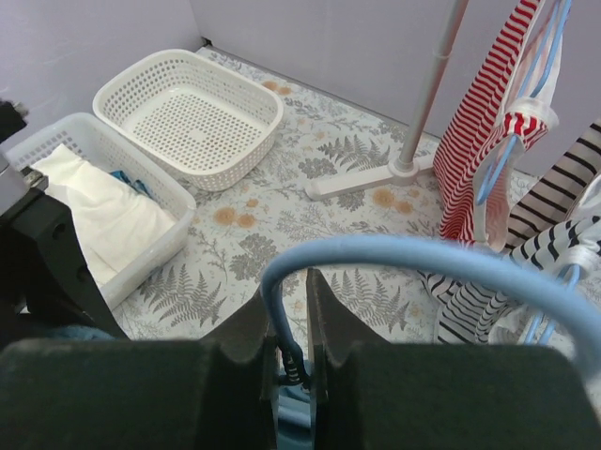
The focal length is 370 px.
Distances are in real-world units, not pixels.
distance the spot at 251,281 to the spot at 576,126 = 59 cm
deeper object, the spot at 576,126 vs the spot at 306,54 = the spot at 306,54
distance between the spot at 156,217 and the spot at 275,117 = 27 cm
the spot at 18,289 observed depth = 16 cm
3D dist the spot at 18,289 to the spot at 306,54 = 77 cm
